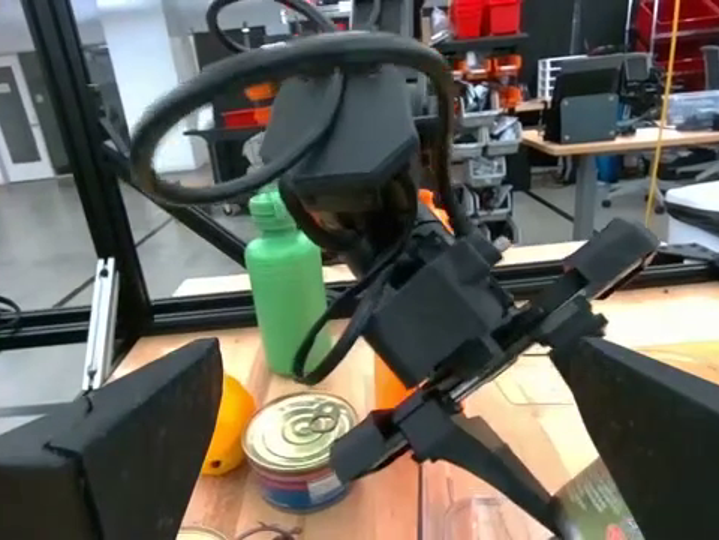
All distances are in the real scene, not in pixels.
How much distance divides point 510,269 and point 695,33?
13.153 ft

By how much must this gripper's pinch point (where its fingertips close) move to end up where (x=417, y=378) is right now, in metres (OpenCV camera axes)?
(0.016, 0.026, 0.089)

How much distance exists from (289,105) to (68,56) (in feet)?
1.321

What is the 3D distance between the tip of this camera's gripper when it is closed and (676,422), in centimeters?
5.4

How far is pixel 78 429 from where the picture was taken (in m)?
0.063

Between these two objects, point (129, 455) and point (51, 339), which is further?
point (51, 339)

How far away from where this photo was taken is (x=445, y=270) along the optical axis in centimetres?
19.5

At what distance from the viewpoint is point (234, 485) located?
0.362 meters

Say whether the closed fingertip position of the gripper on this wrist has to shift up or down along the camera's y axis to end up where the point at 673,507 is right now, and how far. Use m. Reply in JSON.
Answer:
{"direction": "down", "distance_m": 0.019}

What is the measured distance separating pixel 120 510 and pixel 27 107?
5.399 metres

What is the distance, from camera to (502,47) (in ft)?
6.670

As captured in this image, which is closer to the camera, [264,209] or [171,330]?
[264,209]

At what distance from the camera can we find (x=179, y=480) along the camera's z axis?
0.084 meters

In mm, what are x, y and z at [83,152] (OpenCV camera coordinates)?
(-297, -126, 510)

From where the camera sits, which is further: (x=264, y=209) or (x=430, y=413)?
(x=264, y=209)

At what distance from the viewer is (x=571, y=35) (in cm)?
414.6

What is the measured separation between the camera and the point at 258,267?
45.6 cm

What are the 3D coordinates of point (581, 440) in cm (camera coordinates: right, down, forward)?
(17.1, 13.1, 37.4)

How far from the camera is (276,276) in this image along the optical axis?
1.485ft

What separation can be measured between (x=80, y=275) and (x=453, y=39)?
8.571ft

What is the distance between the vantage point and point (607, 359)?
0.306ft

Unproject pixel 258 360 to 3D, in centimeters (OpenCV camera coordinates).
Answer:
(-11.1, 9.9, 52.7)

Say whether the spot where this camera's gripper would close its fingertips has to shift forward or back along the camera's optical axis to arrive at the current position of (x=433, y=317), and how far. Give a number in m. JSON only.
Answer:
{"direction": "forward", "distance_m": 0.087}

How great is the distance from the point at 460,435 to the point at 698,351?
25.6 cm

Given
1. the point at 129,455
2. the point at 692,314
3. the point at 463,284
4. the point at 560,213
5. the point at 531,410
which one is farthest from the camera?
the point at 560,213

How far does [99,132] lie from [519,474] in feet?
1.682

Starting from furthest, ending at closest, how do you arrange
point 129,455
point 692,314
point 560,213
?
point 560,213, point 692,314, point 129,455
